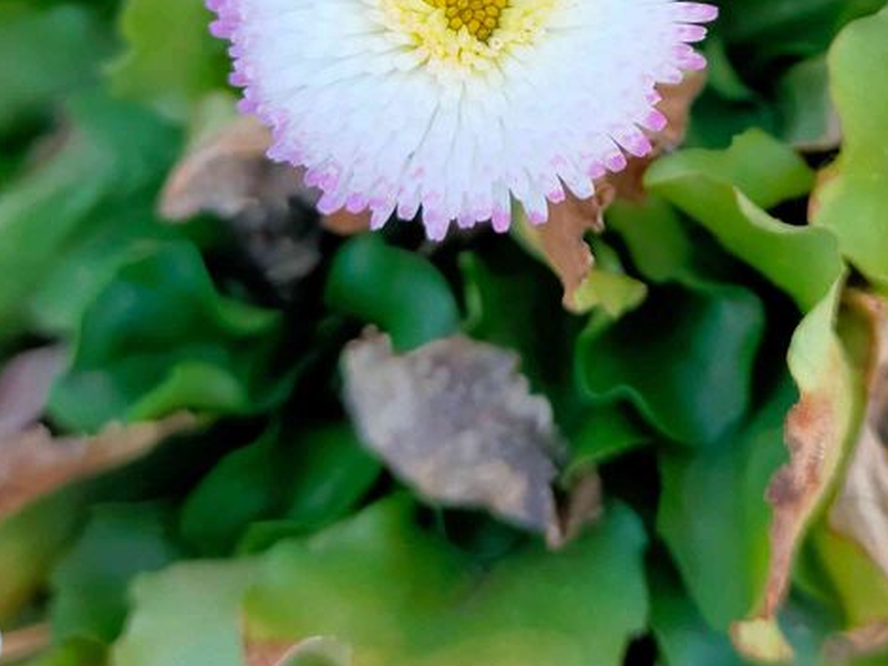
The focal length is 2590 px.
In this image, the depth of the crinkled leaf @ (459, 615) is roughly 0.25 m.
